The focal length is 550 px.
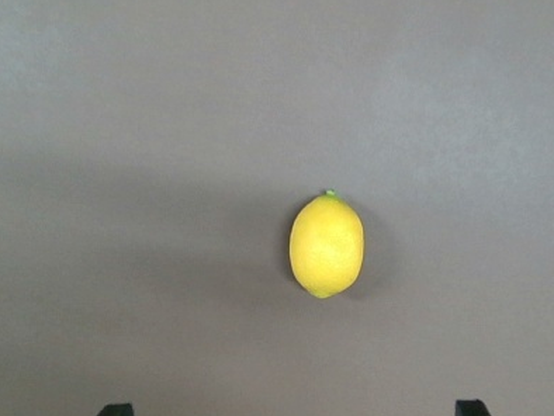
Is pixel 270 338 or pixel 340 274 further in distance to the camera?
pixel 270 338

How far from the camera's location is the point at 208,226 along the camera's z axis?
50.0 cm

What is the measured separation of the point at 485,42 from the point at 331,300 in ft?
0.859

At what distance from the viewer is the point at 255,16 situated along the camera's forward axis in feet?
1.559

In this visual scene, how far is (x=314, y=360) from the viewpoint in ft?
1.630

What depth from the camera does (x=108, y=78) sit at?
0.499 m

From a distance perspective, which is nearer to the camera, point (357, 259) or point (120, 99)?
point (357, 259)

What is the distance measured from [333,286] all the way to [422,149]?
0.464 feet

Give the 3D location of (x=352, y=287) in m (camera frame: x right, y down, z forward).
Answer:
(0.068, 0.072, 0.487)

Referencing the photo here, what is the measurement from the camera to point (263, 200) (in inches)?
19.31

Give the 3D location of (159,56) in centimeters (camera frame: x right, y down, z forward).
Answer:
(-10.2, -13.3, 49.1)

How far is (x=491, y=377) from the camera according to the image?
474 mm

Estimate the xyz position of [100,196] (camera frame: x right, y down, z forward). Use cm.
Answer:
(-15.8, -1.1, 51.1)

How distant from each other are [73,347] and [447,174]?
0.380m

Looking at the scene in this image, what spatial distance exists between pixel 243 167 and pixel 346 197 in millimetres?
95

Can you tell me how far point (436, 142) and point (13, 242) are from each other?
0.397 m

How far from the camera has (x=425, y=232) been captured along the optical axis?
1.554ft

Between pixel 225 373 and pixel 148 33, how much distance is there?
0.314m

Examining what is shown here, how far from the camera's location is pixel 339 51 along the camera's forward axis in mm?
467

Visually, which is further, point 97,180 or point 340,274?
point 97,180

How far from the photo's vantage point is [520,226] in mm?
460
